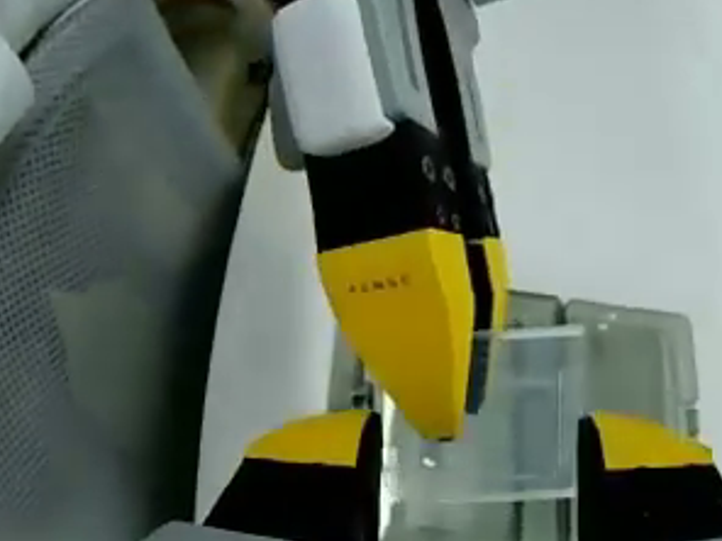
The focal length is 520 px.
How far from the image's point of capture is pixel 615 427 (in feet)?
0.309

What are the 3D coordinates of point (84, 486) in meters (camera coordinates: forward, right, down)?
(0.212, -0.140, 0.108)

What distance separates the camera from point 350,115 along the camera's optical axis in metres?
0.097

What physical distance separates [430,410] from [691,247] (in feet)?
1.239

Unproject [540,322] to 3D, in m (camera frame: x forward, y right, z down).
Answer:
(0.292, 0.104, 0.033)

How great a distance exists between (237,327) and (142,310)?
0.188 ft

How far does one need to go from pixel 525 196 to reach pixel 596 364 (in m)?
0.136

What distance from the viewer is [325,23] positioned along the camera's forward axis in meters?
0.093

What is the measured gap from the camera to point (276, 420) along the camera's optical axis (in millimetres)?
281

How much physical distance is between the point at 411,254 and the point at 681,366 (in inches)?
11.76

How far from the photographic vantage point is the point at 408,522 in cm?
27.0

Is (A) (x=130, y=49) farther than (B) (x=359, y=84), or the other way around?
(A) (x=130, y=49)

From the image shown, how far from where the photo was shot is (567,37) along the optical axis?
1.435ft

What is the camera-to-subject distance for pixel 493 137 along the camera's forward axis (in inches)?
14.72

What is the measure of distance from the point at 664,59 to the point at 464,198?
19.35 inches

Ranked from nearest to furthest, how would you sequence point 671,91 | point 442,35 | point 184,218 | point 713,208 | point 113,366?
point 442,35
point 113,366
point 184,218
point 713,208
point 671,91

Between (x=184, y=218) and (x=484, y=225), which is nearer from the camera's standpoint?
(x=484, y=225)

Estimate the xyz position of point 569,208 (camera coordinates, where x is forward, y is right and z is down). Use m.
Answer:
(0.366, 0.157, -0.045)

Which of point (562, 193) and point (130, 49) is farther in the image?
point (562, 193)

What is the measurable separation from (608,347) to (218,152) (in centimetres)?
27.2

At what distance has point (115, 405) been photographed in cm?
24.1

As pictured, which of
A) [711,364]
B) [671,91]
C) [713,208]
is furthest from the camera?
[671,91]

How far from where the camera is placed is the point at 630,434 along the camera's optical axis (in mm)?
90
